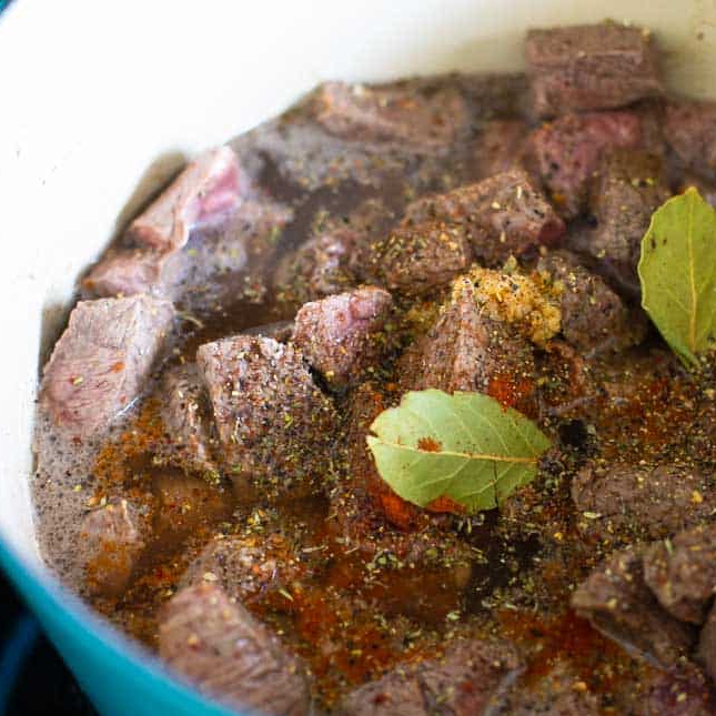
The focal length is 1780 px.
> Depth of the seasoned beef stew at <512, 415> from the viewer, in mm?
Around 437 mm.
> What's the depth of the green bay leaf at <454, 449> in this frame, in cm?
Around 42.6 cm.
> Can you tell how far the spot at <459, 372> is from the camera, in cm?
Around 44.0 cm.
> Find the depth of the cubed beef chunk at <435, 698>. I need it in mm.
Around 394 mm.
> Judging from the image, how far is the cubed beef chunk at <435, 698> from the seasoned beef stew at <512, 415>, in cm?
Around 7.8 cm.
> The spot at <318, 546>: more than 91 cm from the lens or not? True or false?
False.
